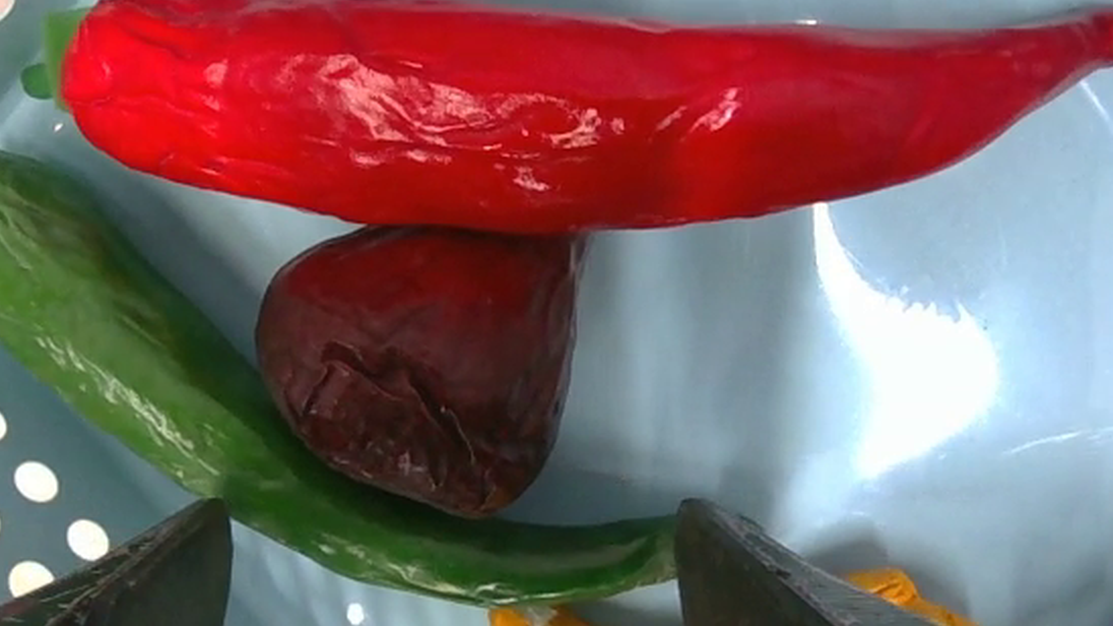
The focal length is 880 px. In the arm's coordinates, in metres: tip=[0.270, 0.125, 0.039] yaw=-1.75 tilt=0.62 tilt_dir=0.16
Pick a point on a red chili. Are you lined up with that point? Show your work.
Red chili: at (370, 110)
Spot straight below the gripper: (457, 506)
Gap right in the image: about -0.006 m
Gap up in the image: about 0.064 m
Image right, in the arm's axes = (cos(yaw), sin(yaw)) = (cos(-1.75), sin(-1.75)) = (-0.178, -0.984)
Image up, in the arm's axes = (-sin(yaw), cos(yaw)) = (0.984, -0.178)
Move = gap right * image right + gap up * image up = -0.006 * (-0.178, -0.984) + 0.064 * (0.984, -0.178) = (0.064, -0.005) m
Goal = tip + move = (0.270, 0.125) + (0.064, -0.005) = (0.334, 0.120) m
Distance to move = sqrt(0.064^2 + (-0.005)^2) = 0.064 m
Lined up (within 0.02 m)? 0.064 >= 0.02, so no
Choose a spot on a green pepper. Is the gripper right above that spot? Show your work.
Green pepper: at (41, 265)
Spot straight below the gripper: (457, 506)
Gap right in the image: about -0.069 m
Gap up in the image: about 0.040 m
Image right, in the arm's axes = (cos(yaw), sin(yaw)) = (cos(-1.75), sin(-1.75)) = (-0.178, -0.984)
Image up, in the arm's axes = (-sin(yaw), cos(yaw)) = (0.984, -0.178)
Move = gap right * image right + gap up * image up = -0.069 * (-0.178, -0.984) + 0.040 * (0.984, -0.178) = (0.052, 0.061) m
Goal = tip + move = (0.270, 0.125) + (0.052, 0.061) = (0.322, 0.186) m
Distance to move = sqrt(0.052^2 + 0.061^2) = 0.080 m
Lined up (within 0.02 m)? 0.080 >= 0.02, so no
